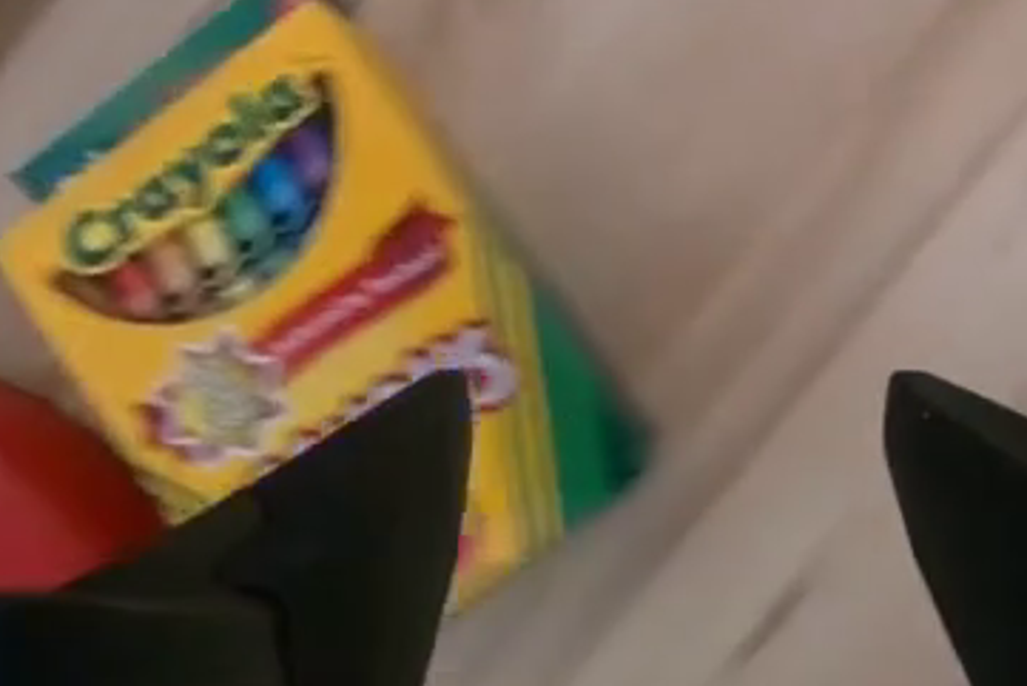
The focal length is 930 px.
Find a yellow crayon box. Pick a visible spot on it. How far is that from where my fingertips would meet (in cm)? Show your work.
Where the fingertips would meet: at (687, 420), depth: about 11.0 cm
Yellow crayon box: at (300, 308), depth: about 15.1 cm
Ahead = object depth - fingertip depth = 15.1 - 11.0 = 4.1 cm
Right of the fingertips: about -5.9 cm
Down from the fingertips: about -1.1 cm
Distance = sqrt(ahead^2 + right^2 + down^2) = sqrt(4.1^2 + (-5.9)^2 + (-1.1)^2) = 7.3 cm
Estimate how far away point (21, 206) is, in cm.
18.5
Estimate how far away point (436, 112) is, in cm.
18.0
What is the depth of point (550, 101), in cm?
17.8
